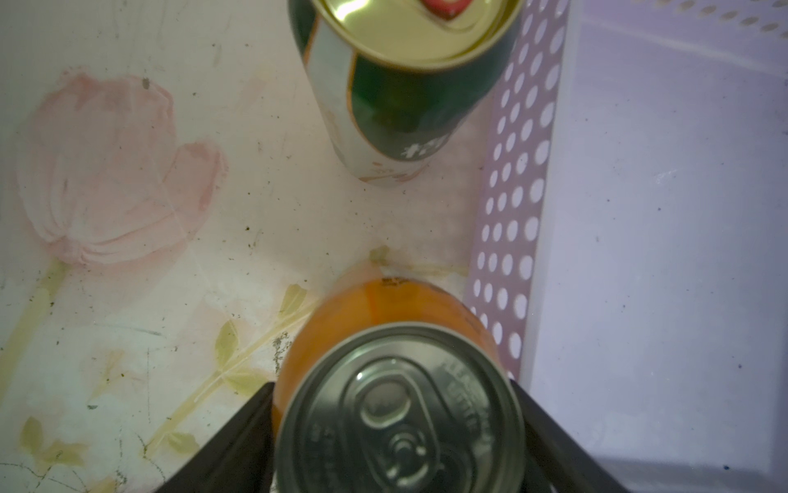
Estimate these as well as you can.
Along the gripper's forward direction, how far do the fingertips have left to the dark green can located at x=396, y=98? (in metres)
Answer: Measured along the approach axis, the fingertips are short of the dark green can located at x=396, y=98 by 0.015 metres.
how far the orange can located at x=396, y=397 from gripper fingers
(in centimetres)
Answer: The straight-line distance between the gripper tips and the orange can located at x=396, y=397 is 3.6 centimetres.
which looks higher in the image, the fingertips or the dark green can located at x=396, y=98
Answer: In the image, the dark green can located at x=396, y=98 appears higher than the fingertips.
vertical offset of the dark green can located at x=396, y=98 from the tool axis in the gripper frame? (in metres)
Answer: The up/down move of the end effector in its own frame that lines it up with the dark green can located at x=396, y=98 is 0.086 metres up.
